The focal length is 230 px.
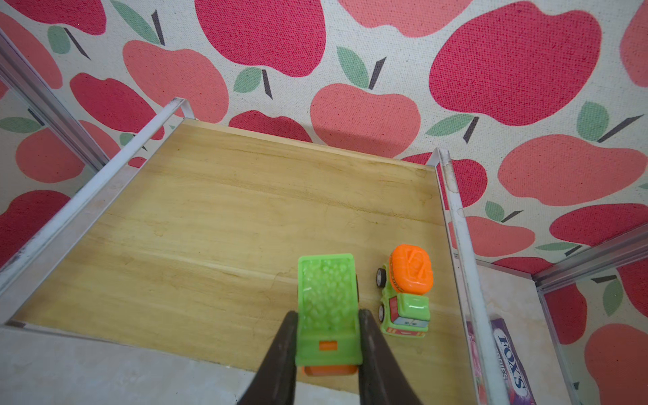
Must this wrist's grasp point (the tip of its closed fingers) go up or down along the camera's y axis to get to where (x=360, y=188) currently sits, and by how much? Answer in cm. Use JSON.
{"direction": "up", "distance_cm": 5.5}

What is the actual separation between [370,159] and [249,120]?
290 mm

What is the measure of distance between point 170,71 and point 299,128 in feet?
0.792

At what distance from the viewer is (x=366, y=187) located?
22.6cm

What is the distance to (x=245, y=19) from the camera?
1.041 ft

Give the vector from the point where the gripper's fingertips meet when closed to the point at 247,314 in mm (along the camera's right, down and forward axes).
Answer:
(-52, 26, 57)

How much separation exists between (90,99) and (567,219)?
1.000m

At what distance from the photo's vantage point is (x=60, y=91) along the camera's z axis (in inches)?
18.86

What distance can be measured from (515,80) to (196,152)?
15.85 inches

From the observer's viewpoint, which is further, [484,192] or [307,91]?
[484,192]

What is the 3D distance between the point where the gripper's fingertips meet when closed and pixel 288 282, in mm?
77

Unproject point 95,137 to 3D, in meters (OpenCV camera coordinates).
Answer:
(-0.589, -0.129, 0.574)

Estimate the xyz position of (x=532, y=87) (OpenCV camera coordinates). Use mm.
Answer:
(275, -131, 303)

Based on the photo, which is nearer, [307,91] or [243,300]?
[243,300]

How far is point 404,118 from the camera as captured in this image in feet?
1.222

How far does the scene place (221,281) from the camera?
0.162 meters

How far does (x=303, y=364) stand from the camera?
0.084m

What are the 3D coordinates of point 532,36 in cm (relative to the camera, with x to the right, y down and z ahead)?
(24.2, -17.3, 26.7)

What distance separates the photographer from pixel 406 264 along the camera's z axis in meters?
0.145

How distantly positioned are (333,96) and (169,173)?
0.258 meters

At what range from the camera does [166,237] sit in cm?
17.6

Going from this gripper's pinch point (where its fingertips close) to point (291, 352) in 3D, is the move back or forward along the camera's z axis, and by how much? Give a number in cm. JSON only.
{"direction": "back", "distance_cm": 2.3}

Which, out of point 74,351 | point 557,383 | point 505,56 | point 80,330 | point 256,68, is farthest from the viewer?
point 557,383

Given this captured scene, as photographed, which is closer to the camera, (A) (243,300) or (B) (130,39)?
(A) (243,300)

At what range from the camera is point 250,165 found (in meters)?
0.228

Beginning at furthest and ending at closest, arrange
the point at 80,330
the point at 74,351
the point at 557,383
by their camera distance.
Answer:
1. the point at 557,383
2. the point at 74,351
3. the point at 80,330

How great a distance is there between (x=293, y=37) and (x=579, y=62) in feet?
1.182
